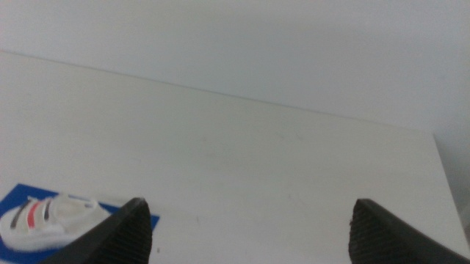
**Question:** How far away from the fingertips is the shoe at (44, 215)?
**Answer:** 0.321 m.

